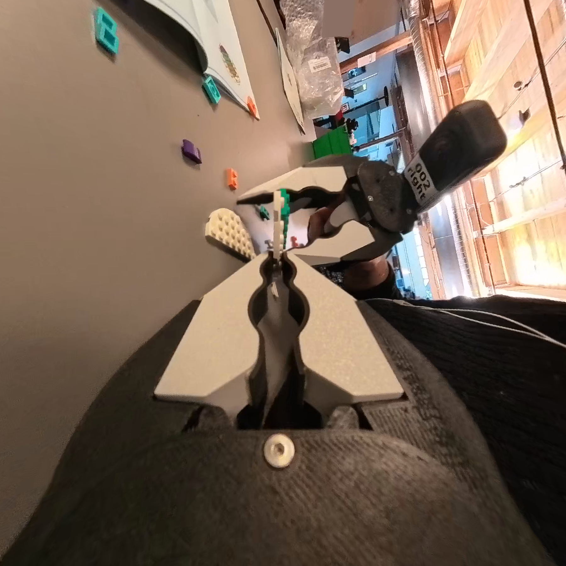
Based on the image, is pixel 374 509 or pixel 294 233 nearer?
pixel 374 509

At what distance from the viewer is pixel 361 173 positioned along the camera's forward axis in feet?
0.752

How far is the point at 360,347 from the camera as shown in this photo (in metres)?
0.078

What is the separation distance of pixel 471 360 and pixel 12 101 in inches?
11.60

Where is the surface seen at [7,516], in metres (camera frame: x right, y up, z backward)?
(-0.069, -0.058, -0.064)

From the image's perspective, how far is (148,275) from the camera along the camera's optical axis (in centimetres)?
11.7

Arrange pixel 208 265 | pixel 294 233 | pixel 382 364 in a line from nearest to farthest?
pixel 382 364 → pixel 208 265 → pixel 294 233

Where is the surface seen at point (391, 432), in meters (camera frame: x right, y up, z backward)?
(0.024, -0.033, -0.058)

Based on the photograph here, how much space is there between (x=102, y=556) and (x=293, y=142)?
557 millimetres

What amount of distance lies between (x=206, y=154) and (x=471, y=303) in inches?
12.90

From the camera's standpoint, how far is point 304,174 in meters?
0.214

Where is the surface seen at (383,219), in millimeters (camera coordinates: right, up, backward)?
(90, 57, -225)

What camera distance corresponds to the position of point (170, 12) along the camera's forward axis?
0.465 feet

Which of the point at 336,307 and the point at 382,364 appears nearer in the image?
the point at 382,364

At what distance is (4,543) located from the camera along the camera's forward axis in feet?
0.206

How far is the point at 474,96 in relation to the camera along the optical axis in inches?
182.06

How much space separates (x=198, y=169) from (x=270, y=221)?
12.2cm

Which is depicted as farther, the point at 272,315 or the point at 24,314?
the point at 272,315

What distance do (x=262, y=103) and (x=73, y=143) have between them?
31.8 cm

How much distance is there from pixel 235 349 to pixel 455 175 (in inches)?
7.94

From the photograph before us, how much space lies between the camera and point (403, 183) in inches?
9.53

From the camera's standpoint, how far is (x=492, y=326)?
23.6cm

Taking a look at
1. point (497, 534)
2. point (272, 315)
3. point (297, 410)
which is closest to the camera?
point (497, 534)
